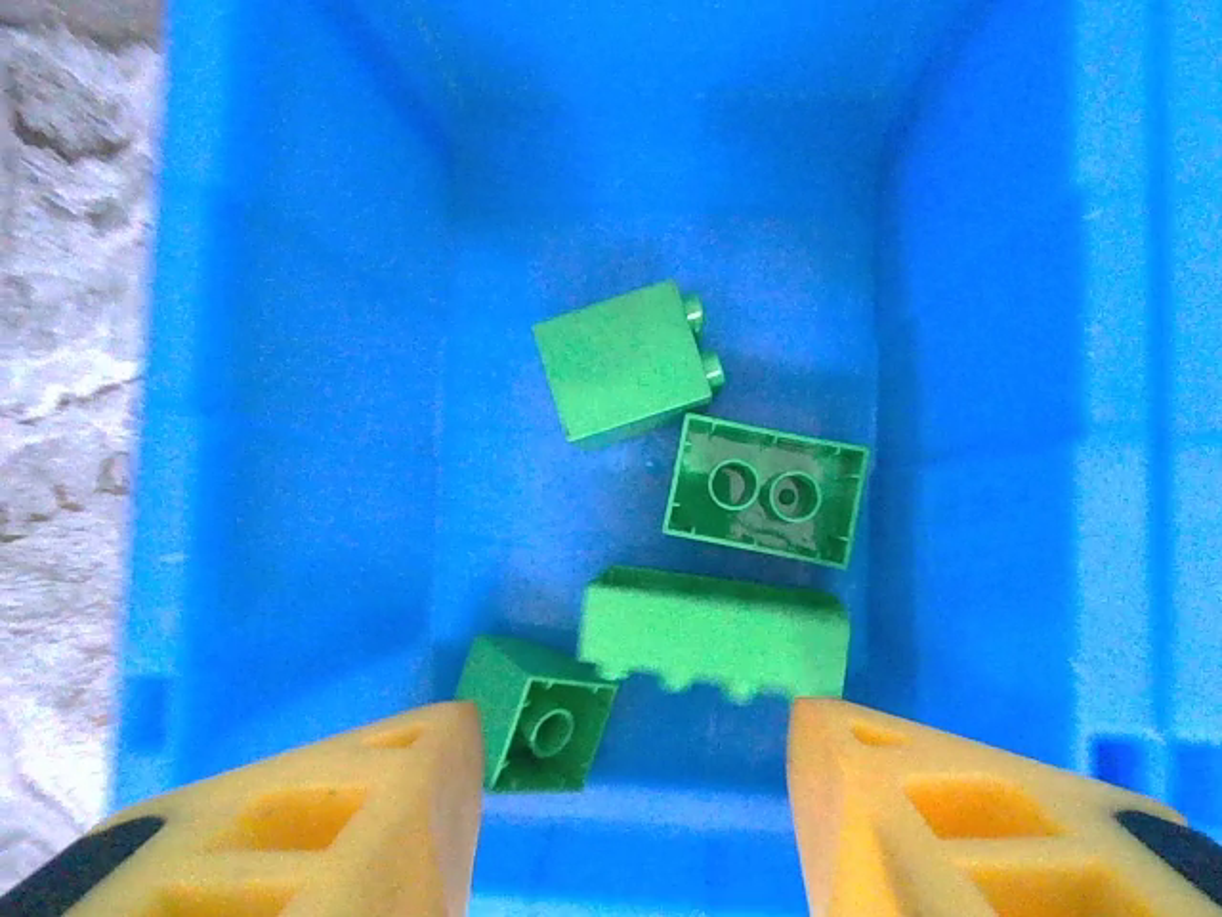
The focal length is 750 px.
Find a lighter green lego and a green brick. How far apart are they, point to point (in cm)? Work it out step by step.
Lighter green lego: pixel (625, 367), depth ≈ 18.8 cm
Green brick: pixel (749, 639), depth ≈ 17.6 cm
Difference in the image plane ≈ 7.1 cm
Depth difference = 18.8 − 17.6 = 1.2 cm
Distance = √(difference in the image plane² + depth difference²) = √(7.1² + 1.2²) = 7.2 cm
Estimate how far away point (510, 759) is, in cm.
19.5
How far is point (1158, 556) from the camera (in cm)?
10.1
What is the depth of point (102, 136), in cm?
24.5
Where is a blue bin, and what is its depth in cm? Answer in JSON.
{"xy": [936, 211], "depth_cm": 17.3}
